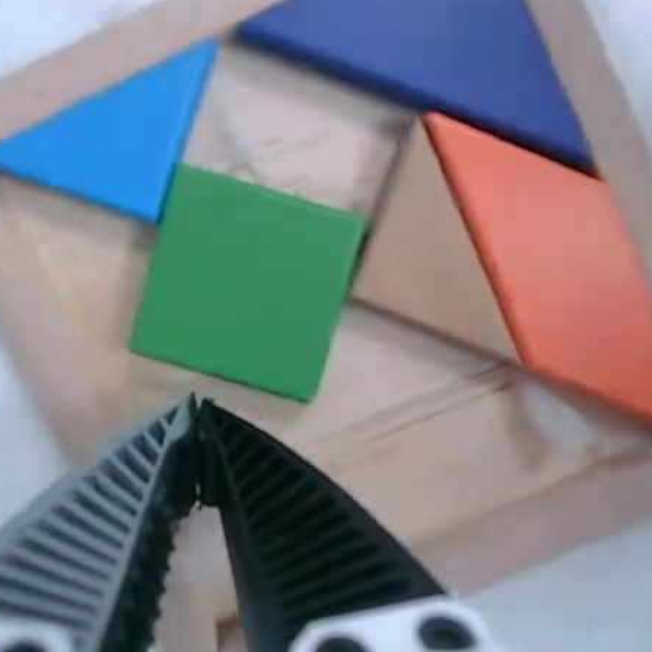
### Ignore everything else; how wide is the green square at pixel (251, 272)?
3.4 cm

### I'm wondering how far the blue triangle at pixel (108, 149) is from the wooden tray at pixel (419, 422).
7.7 cm

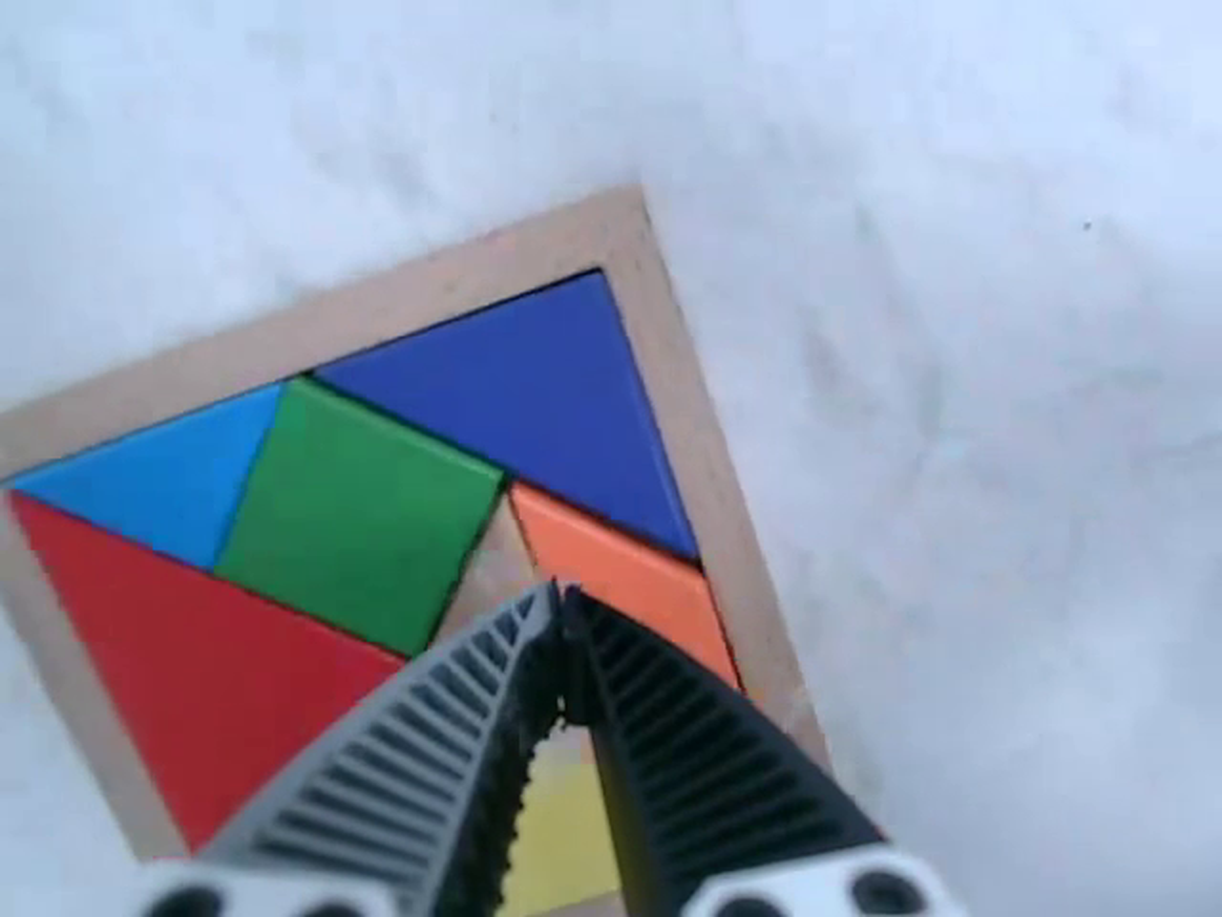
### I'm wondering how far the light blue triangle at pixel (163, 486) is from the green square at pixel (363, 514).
3.1 cm

